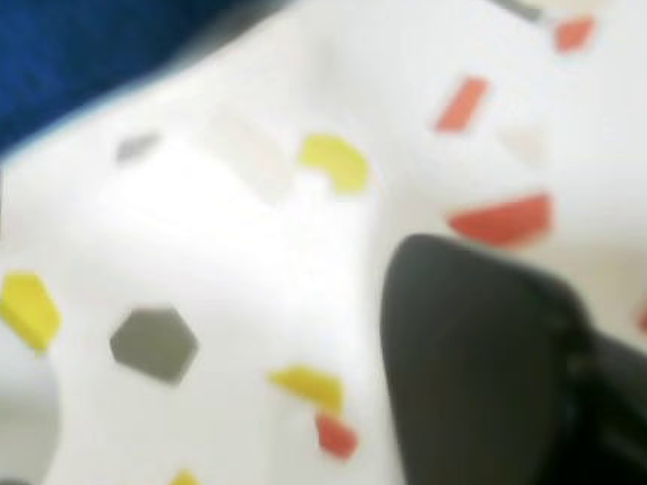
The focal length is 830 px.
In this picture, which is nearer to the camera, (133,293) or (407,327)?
(407,327)

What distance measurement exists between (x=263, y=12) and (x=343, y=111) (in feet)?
0.07

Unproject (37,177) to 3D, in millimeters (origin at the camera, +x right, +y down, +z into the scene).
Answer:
(-49, -12, 139)

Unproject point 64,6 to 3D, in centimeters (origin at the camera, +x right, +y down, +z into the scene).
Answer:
(-4.1, -3.8, 13.1)

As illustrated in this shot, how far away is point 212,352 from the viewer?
141 mm

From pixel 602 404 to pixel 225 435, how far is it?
8.1 cm

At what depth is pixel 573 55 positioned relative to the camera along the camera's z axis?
5.55 inches

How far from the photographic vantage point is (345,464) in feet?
0.46

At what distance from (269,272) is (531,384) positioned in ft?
0.23

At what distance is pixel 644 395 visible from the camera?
7.3 centimetres

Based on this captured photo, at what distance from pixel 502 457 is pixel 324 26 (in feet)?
0.27

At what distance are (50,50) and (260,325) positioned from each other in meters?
0.06

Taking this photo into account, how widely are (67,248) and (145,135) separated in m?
0.02

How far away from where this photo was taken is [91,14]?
5.20 inches

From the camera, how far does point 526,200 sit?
14.1 centimetres

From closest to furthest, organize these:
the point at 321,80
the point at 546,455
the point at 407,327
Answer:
the point at 546,455, the point at 407,327, the point at 321,80

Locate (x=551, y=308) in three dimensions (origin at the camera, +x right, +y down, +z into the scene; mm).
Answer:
(18, 6, 76)

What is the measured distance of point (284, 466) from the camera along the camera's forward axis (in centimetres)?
14.0

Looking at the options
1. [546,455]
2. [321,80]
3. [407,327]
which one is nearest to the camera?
[546,455]

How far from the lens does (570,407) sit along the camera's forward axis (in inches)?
2.83

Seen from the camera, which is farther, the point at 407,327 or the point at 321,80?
the point at 321,80

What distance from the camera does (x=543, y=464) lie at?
74 mm
